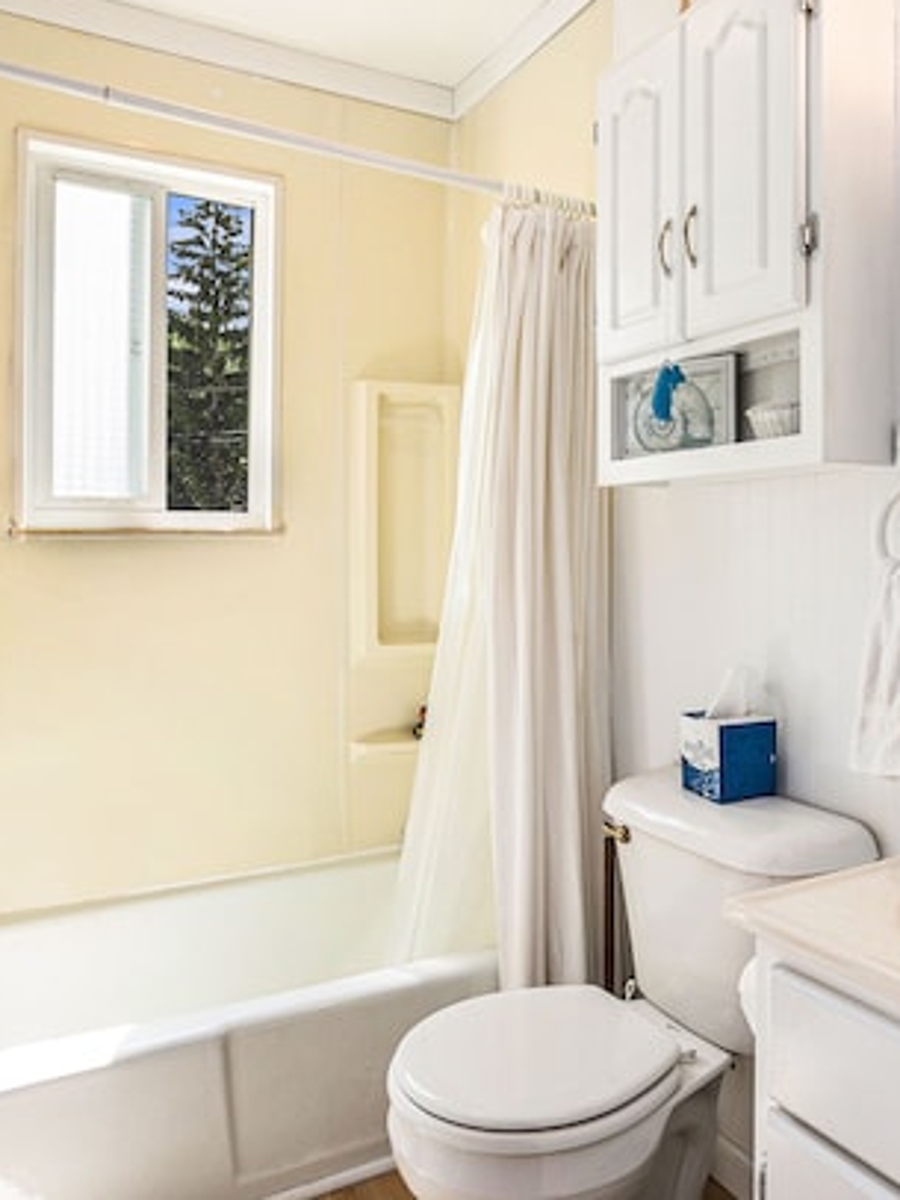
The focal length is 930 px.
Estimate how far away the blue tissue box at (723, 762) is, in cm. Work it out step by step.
Edges: (679, 758), (779, 758)
True size ≈ 17.6 cm
Size in pixels = 779 − 679 = 100 px
Distance from the camera = focal length × true size / size in pixels = 930 × 17.6 / 100 = 163.7 cm
